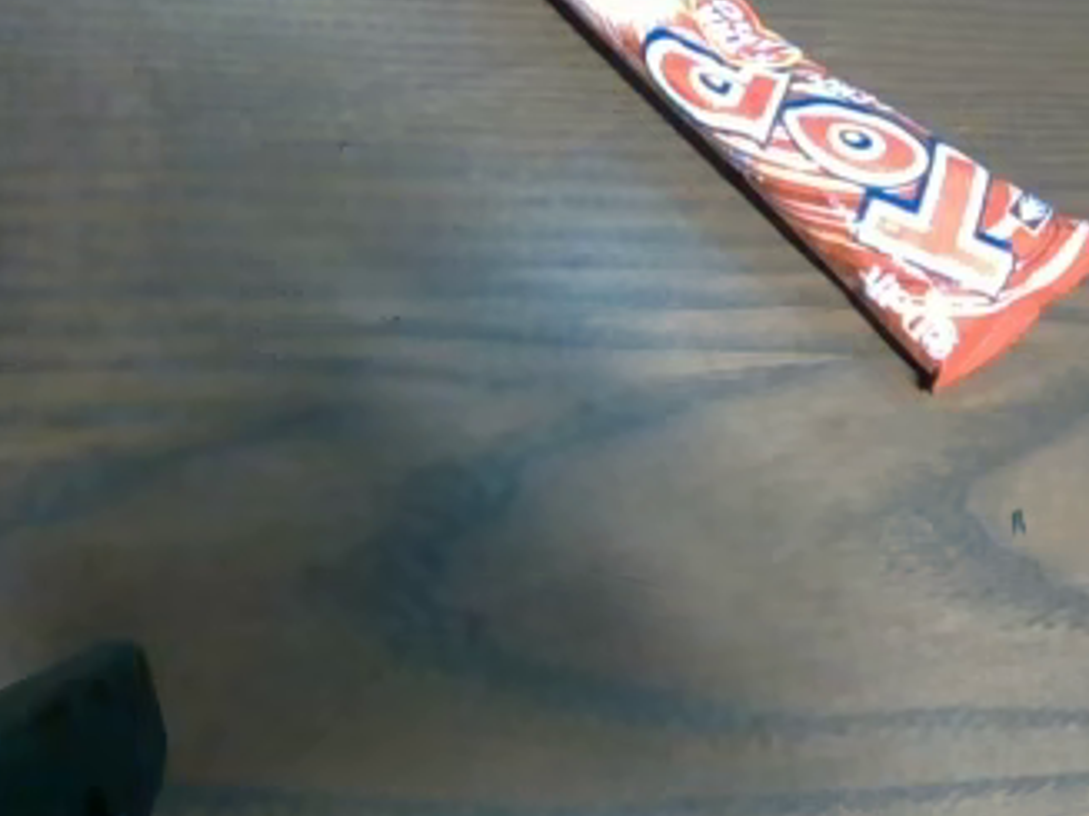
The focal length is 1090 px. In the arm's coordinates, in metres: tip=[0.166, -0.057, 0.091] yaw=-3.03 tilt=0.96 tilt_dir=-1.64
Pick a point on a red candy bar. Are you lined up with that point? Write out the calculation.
Red candy bar: pixel (950, 251)
Spot straight below the gripper: (511, 787)
Offset right in the image ≈ 0.082 m
Offset up in the image ≈ 0.107 m
Image right, in the arm's axes = (cos(yaw), sin(yaw)) = (cos(-3.03), sin(-3.03)) = (-0.994, -0.111)
Image up, in the arm's axes = (-sin(yaw), cos(yaw)) = (0.111, -0.994)
Move = offset right * image right + offset up * image up = 0.082 * (-0.994, -0.111) + 0.107 * (0.111, -0.994) = (-0.070, -0.115) m
Target = tip + move = (0.166, -0.057) + (-0.070, -0.115) = (0.096, -0.172) m
Distance to move = sqrt((-0.070)^2 + (-0.115)^2) = 0.135 m
Lined up (within 0.02 m)? 0.135 >= 0.02, so no
